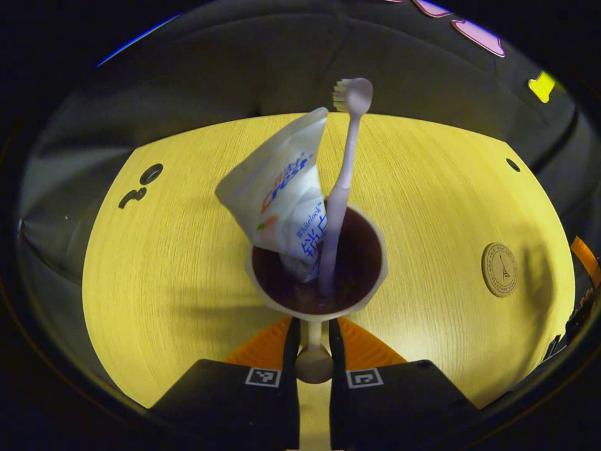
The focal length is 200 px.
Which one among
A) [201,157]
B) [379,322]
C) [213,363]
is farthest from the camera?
[201,157]

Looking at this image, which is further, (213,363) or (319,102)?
(319,102)

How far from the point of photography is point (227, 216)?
0.222 meters

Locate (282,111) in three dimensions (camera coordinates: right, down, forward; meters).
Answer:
(-0.038, -0.238, 0.312)

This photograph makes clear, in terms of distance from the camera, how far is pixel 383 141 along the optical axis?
283 mm

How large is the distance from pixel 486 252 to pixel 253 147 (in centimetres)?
38.5

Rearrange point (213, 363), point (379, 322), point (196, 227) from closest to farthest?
point (213, 363)
point (379, 322)
point (196, 227)

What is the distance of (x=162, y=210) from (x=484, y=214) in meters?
0.481

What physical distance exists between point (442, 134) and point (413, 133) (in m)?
0.087

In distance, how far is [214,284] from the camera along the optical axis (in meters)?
0.184

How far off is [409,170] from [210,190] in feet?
0.918

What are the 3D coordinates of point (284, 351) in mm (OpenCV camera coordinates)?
(-10, 77, 89)

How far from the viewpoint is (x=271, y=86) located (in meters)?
0.250

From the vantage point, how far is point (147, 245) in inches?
8.15

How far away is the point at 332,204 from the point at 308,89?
0.293 meters

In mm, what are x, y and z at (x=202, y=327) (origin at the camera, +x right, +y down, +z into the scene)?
(-103, 117, 162)

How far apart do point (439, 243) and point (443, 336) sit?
0.126 meters

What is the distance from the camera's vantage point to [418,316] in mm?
160

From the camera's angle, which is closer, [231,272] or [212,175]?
[231,272]

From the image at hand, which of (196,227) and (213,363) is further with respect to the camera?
(196,227)

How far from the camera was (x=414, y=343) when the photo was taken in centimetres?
14.5

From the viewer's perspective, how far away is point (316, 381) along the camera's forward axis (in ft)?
0.258

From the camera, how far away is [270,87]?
0.250 meters
